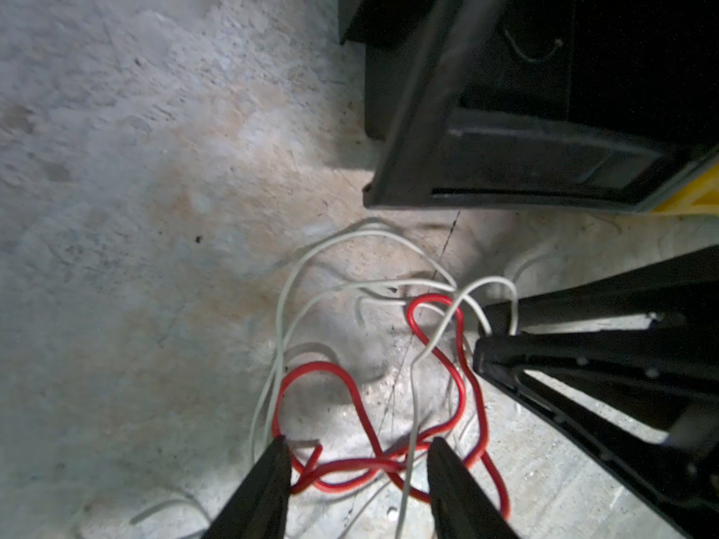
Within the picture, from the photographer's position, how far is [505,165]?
85mm

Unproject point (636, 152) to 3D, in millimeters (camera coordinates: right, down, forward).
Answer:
(86, -34, 96)

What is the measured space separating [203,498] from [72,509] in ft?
0.117

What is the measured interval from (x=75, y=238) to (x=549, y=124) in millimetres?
131

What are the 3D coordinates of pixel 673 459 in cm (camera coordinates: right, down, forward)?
(9.4, 5.3, 8.9)

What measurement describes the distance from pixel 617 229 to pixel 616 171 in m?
0.087

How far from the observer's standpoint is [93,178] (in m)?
0.083

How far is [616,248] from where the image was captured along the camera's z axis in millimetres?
167

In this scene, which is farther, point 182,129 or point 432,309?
point 432,309

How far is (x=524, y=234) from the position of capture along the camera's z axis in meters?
0.142

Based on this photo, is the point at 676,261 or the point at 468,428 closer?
the point at 676,261

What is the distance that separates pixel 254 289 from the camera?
100 mm

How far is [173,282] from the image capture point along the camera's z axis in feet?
0.301

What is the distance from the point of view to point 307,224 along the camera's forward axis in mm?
105

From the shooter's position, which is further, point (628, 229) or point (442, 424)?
point (628, 229)

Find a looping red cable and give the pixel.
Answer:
[315,365]

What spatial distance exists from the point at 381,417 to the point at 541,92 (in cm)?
14.6

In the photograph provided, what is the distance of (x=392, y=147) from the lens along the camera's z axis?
0.222 ft
